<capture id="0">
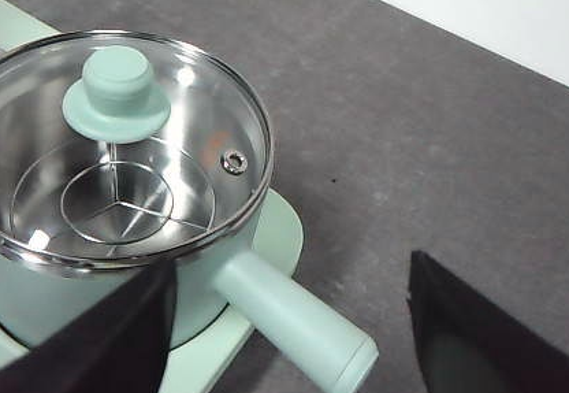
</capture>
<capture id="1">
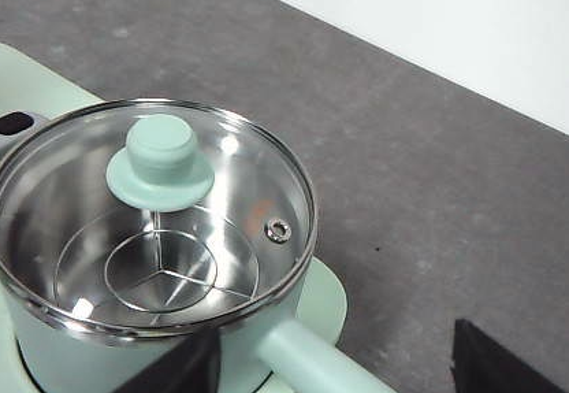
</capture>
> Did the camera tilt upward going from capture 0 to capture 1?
yes
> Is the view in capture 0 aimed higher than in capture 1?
no
